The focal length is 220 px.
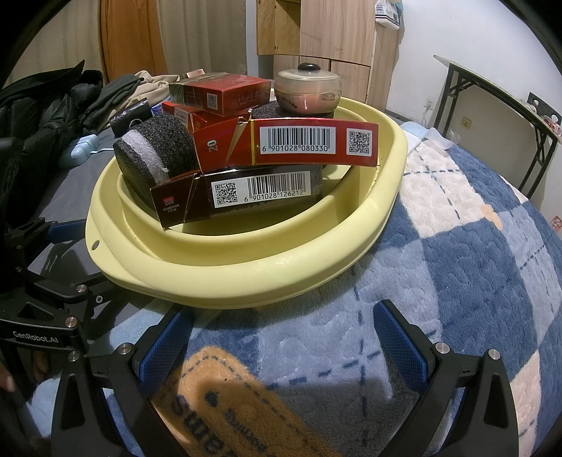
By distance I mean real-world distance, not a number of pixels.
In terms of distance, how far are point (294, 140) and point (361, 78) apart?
1812 millimetres

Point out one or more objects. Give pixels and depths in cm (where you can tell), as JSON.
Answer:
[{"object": "blue checked blanket", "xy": [457, 264], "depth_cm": 12.1}, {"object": "dark carton", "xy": [246, 193], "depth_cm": 11.5}, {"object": "pale yellow basin", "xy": [246, 278], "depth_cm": 8.4}, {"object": "small lidded pot", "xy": [309, 88]}, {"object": "white band", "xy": [155, 155]}]

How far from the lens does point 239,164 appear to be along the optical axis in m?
0.11

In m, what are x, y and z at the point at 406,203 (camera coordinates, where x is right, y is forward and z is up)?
(0.106, 0.158, 0.031)

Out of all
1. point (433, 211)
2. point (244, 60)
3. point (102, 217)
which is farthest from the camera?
point (244, 60)

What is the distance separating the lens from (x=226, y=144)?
99 mm

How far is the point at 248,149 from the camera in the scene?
4.04 inches

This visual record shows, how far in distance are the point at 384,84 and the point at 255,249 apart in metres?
2.06

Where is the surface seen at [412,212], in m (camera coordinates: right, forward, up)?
(0.107, 0.152, 0.023)

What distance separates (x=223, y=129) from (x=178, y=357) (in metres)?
0.12

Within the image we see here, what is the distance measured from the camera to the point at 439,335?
9.8cm

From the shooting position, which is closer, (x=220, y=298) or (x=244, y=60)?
(x=220, y=298)

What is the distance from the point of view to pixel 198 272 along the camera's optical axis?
85mm

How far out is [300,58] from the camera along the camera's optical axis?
4.151 ft

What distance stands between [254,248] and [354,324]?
7.0cm

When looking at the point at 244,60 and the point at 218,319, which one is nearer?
the point at 218,319

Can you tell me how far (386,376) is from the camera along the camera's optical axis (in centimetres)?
9.1

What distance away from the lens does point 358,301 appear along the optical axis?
11.8 centimetres
